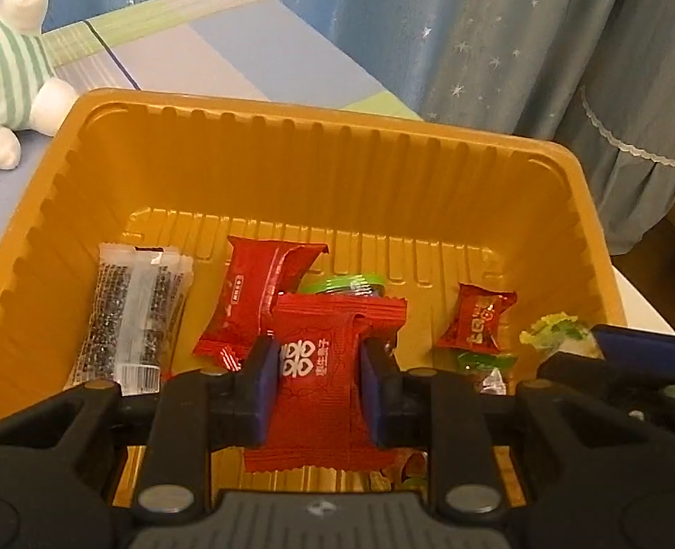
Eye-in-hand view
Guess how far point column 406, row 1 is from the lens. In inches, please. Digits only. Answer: 27.1
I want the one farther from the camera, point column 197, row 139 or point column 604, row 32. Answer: point column 604, row 32
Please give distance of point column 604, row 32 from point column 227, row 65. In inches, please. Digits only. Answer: 39.4
